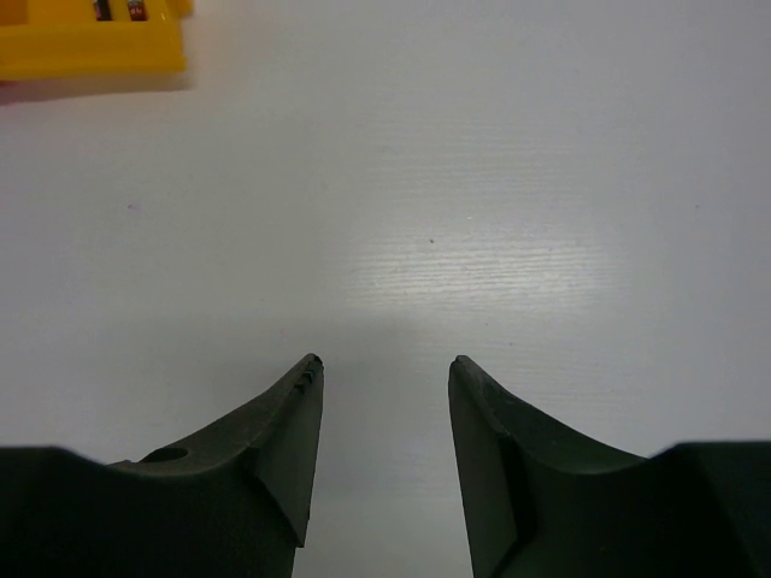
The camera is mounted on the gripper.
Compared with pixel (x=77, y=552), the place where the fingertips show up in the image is higher.
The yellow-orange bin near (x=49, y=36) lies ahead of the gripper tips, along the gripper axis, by 21 centimeters.
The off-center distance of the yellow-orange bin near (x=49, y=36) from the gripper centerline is 19 centimeters left.
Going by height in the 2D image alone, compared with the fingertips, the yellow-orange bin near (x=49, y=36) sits higher.
